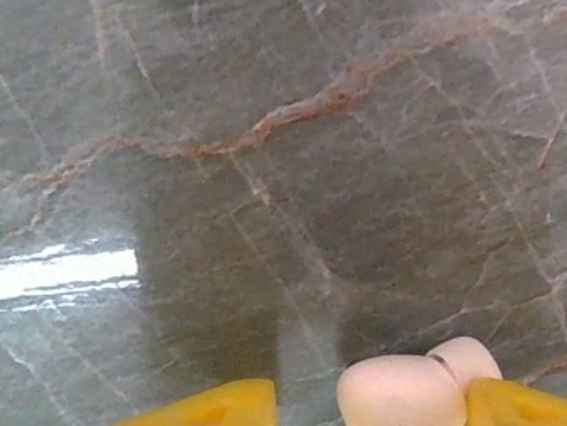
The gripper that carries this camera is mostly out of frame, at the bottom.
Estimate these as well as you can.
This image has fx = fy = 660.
1. in gripper frame, up/down to the white earbud in m?
up: 0.005 m
2. What's the distance to the white earbud from the camera position in m?
0.088 m
3. How much left-right adjustment before the fingers are lined up with the white earbud in m?
right: 0.004 m
